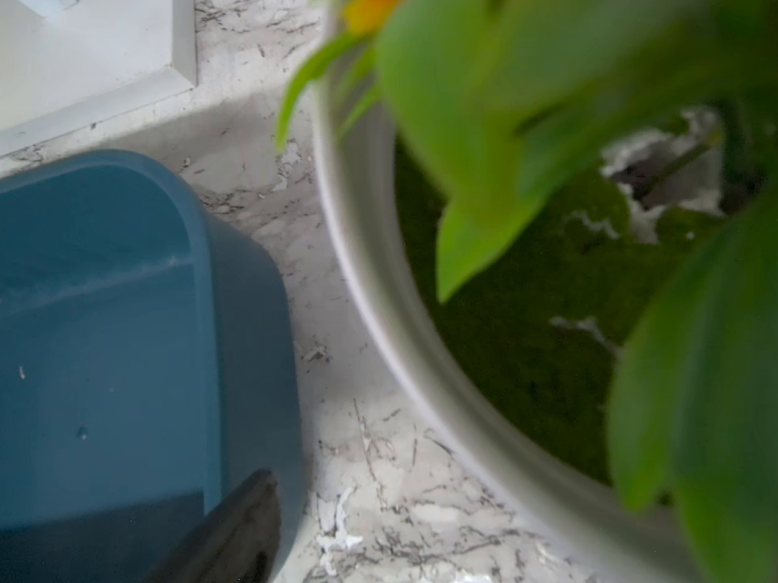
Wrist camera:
Is the dark teal storage box at x=77, y=394 leftwards compared to the claw?
(a) Yes
(b) No
a
Ignoring left-right and up-down, how far ahead of the fingers along the tool axis is the dark teal storage box at x=77, y=394?
(a) 0.08 metres
(b) 0.16 metres
(c) 0.02 metres
(d) 0.04 metres
a
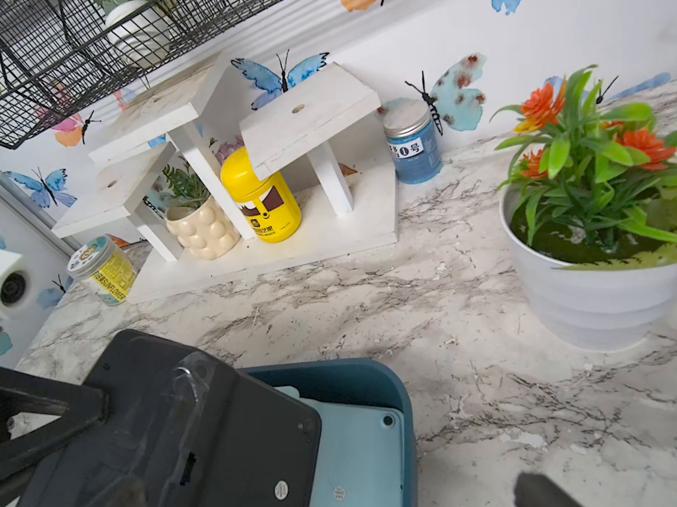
Is the blue storage box at x=354, y=381 leftwards compared to the claw?
(a) No
(b) Yes
a
Ignoring left-right and up-down, how far ahead of the fingers along the tool axis is the white flower pot at x=602, y=309?
(a) 0.09 metres
(b) 0.17 metres
b
